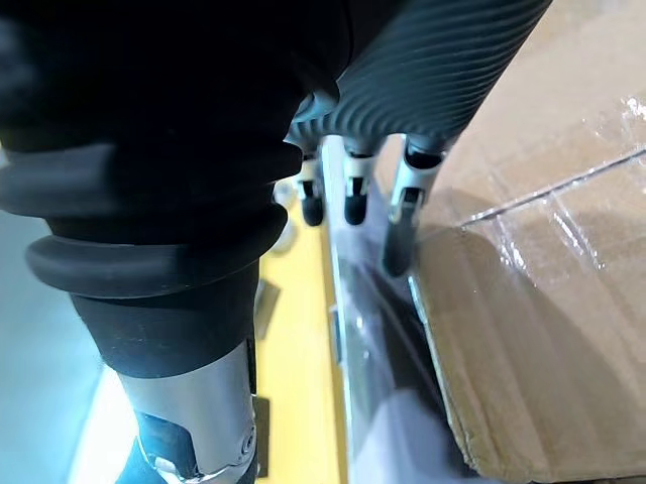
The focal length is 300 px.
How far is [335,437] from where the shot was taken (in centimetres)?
43.2

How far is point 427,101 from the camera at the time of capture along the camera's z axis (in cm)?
7.5

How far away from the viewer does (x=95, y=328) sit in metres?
0.054

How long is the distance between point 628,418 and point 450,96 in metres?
0.100

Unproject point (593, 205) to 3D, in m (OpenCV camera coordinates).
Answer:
(0.116, -0.021, 0.126)

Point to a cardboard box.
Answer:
(545, 261)

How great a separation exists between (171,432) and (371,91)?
0.086m

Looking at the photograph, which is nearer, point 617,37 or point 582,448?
point 582,448

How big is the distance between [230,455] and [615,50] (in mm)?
233

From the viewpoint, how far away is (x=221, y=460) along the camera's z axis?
0.072m

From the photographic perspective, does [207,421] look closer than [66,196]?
No

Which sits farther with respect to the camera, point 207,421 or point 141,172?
point 207,421

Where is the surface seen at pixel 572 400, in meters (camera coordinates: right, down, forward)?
(0.074, 0.042, 0.087)

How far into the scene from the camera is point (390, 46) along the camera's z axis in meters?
0.056

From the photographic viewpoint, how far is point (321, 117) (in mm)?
76

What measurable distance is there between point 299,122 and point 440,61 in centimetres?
3.5

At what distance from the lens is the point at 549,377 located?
0.091 m

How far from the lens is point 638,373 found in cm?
8.5
